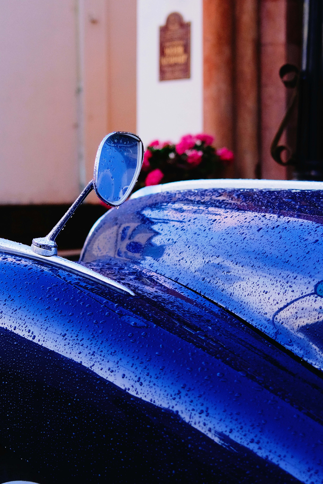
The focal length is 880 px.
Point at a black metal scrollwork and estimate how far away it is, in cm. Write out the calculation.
Position in the image: (287, 114)
Opposite edges: (280, 163), (291, 64)
Size in pixels = √((291 - 280)² + (163 - 64)²) = 100 px
Real size ≈ 53.7 cm
Distance from the camera = focal length · real size / size in pixels = 880 · 53.7 / 100 = 472.6 cm
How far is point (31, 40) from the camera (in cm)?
517.9
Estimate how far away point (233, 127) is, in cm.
513.8
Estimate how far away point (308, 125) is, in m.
4.666
